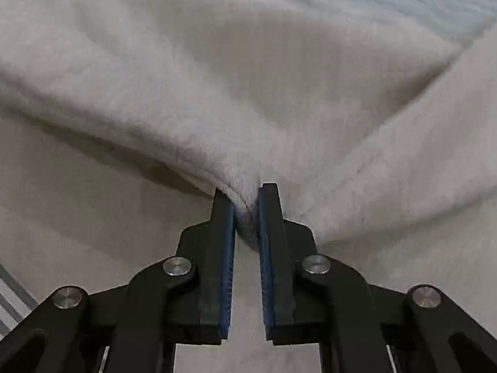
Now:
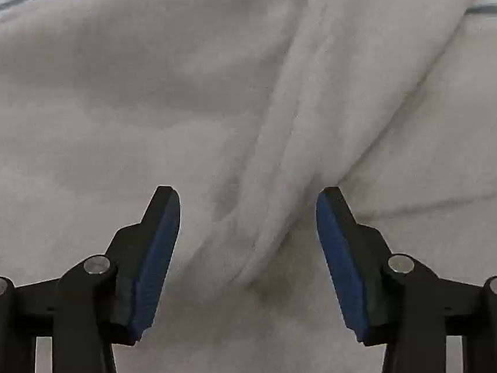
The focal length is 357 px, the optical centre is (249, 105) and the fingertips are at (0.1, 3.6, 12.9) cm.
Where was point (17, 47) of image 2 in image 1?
[169, 5]
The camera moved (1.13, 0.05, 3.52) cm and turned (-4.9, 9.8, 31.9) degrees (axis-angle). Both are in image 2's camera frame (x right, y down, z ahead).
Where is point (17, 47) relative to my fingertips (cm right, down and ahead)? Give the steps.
In image 1: (169, 5)
Lens distortion: too large to triangulate
Depth by eye: about 17.4 cm
Right of the camera: about -13.4 cm
Down from the camera: about -3.4 cm
Offset = (right, down, depth) - fingertips = (-13.4, -3.4, 17.4) - (0.1, 3.6, 12.9) = (-13.5, -7.0, 4.5) cm
Between the fingers? no
